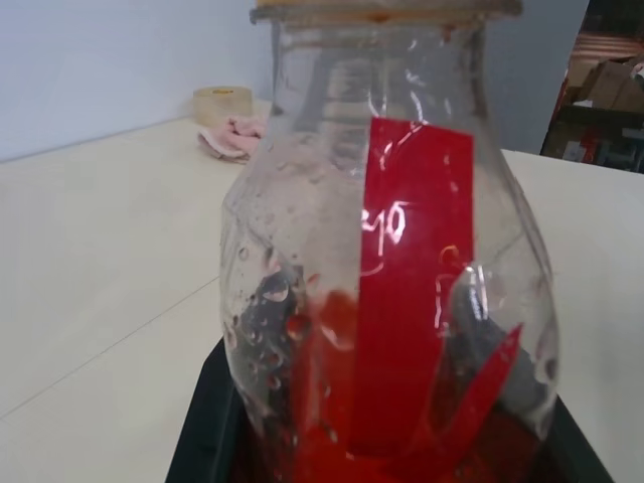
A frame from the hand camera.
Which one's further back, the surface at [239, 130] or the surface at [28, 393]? The surface at [239, 130]
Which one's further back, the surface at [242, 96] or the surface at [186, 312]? The surface at [242, 96]
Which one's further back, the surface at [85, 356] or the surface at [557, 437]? The surface at [85, 356]
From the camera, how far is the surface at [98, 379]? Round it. 24cm
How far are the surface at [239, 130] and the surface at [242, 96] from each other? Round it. 16cm
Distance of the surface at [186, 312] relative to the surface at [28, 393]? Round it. 10cm
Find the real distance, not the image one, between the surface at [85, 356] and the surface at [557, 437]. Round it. 27cm
